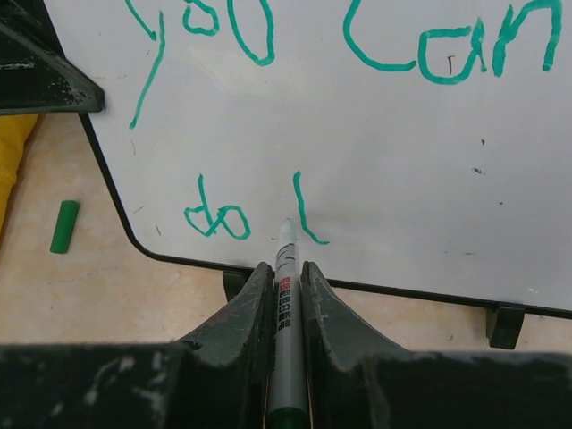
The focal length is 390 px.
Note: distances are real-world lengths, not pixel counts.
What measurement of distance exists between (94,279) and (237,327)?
251 mm

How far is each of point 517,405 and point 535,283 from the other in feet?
0.643

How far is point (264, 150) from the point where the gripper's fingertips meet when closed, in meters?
0.075

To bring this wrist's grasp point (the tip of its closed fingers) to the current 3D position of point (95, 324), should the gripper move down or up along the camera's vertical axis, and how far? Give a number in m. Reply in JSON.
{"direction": "down", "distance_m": 0.058}

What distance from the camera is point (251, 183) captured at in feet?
0.699

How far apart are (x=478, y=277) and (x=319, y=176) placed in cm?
10.0

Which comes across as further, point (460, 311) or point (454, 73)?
point (460, 311)

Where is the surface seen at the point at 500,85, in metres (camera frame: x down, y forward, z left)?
(-0.051, 0.148, -0.084)

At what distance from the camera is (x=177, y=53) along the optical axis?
0.603 ft

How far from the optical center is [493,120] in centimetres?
15.6

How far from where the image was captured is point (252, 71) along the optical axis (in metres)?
0.177

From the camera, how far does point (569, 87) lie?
5.54 inches

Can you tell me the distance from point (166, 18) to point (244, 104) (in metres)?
0.050

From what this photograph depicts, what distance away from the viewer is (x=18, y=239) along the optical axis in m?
0.321

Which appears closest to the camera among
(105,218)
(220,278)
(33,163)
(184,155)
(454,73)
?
(454,73)

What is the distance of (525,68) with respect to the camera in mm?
142

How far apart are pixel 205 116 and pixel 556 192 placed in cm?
16.8

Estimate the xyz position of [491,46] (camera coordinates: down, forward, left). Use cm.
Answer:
(-6.4, 14.2, -7.7)

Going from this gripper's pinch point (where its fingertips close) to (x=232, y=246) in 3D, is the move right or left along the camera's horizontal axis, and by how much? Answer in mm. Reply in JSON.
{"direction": "left", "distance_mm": 35}

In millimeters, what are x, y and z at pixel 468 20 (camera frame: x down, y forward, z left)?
(-72, 139, -68)

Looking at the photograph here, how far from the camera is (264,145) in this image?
0.646 ft

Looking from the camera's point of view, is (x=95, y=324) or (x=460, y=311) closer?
(x=460, y=311)

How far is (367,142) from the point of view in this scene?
0.586 feet

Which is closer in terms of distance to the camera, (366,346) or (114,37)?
(366,346)

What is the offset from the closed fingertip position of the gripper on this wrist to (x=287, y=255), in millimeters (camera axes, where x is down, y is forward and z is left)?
(-5, 9, 1)

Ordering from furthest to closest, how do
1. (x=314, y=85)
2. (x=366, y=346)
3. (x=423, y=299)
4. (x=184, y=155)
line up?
1. (x=423, y=299)
2. (x=184, y=155)
3. (x=314, y=85)
4. (x=366, y=346)

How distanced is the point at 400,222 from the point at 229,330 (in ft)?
0.447
